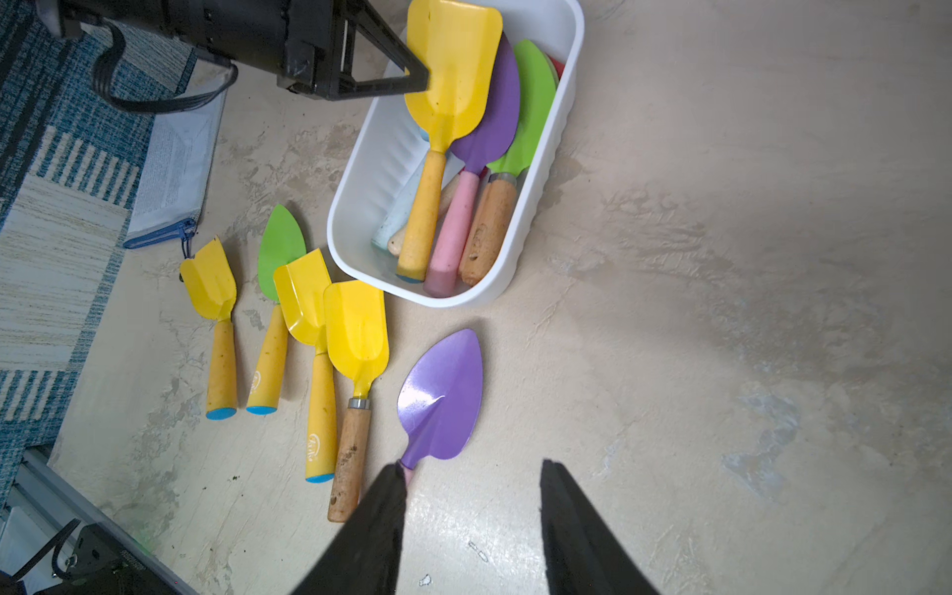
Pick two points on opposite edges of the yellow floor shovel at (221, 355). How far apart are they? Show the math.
True size ~ 20.1 cm
Opposite edges: (202, 248), (233, 415)
Apparent size = sqrt((233 - 202)**2 + (415 - 248)**2) = 170 px
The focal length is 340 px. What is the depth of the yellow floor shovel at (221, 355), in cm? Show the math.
Depth = focal length * true size / apparent size = 340 * 20.1 / 170 = 40.2 cm
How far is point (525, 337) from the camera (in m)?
0.275
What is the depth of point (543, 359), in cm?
26.6
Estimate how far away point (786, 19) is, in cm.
25.9
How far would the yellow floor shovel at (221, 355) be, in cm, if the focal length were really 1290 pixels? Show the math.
Depth = focal length * true size / apparent size = 1290 * 20.1 / 170 = 152.5 cm
